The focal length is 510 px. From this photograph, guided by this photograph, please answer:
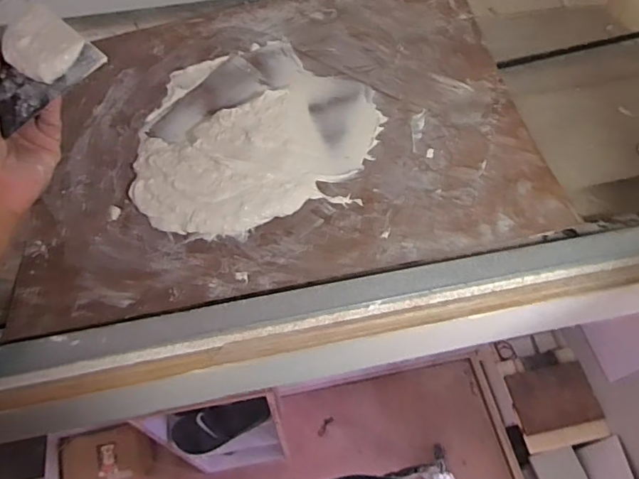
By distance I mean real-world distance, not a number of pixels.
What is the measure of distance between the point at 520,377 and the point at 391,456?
22.47 inches

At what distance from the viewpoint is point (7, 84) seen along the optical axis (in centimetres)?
38.9

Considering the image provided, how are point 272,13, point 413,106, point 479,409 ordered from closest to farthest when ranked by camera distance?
point 413,106
point 272,13
point 479,409

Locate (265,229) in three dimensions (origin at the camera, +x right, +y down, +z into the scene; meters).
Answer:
(-0.052, -0.009, 0.494)

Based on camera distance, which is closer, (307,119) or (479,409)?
(307,119)

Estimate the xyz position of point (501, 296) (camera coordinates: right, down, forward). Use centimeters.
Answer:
(15.4, 4.8, 43.0)

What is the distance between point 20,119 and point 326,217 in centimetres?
26.9

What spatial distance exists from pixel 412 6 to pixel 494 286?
373mm

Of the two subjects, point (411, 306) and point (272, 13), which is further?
point (272, 13)

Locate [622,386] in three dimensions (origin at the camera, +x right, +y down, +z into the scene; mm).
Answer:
(1060, 515, 1781)

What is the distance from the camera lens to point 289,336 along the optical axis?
1.343 ft

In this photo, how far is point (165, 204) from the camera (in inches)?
19.56

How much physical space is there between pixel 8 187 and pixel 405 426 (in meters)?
1.828

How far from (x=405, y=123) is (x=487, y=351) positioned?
5.613 feet

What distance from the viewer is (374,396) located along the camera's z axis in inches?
76.67

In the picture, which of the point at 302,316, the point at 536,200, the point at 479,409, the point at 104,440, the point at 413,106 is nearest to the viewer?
the point at 302,316

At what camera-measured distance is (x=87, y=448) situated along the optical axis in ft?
5.344

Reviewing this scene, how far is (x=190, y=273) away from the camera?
0.462 meters

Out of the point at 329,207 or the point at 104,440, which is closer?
the point at 329,207

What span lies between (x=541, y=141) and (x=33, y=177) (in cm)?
49.6

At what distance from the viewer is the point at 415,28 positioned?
1.986ft

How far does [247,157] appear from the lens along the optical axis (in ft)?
1.683

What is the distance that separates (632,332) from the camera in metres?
1.671
